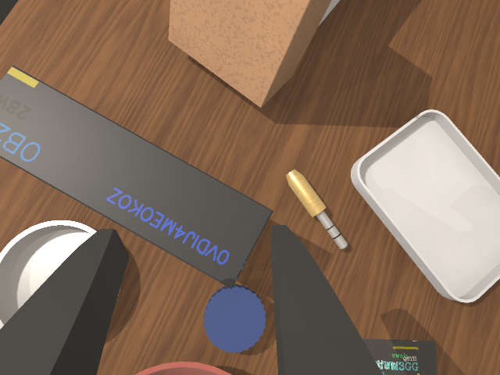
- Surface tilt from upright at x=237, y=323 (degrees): 90
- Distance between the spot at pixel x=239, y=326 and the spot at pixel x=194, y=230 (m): 0.079
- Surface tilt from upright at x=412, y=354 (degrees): 90
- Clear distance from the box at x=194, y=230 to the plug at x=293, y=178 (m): 0.031
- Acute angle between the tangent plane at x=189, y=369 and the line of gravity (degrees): 38
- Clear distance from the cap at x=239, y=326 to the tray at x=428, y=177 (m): 0.105
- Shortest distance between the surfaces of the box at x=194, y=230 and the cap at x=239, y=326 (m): 0.004
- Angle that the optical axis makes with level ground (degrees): 78
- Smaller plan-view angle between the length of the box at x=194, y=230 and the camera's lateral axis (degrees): 29
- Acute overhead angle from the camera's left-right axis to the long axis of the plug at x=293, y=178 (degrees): 55
